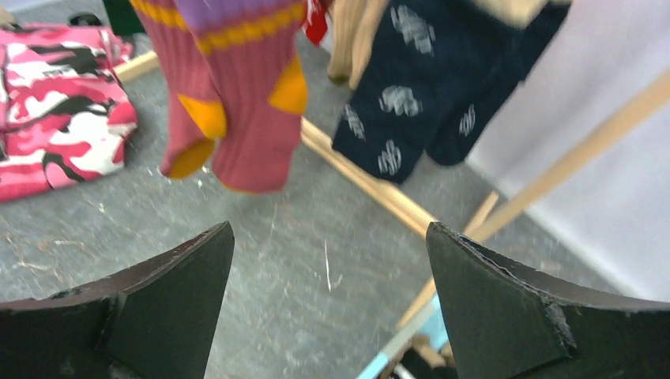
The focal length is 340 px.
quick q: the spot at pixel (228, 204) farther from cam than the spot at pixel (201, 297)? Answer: yes
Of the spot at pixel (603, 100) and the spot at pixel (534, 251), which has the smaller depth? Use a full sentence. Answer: Of the spot at pixel (603, 100) and the spot at pixel (534, 251), the shallower in depth is the spot at pixel (603, 100).
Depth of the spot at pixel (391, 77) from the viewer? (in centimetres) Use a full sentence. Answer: The camera is separated from the spot at pixel (391, 77) by 22.6 centimeters.
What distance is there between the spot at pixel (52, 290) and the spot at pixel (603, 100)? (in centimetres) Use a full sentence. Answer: Between the spot at pixel (52, 290) and the spot at pixel (603, 100), the distance is 70.3 centimeters.
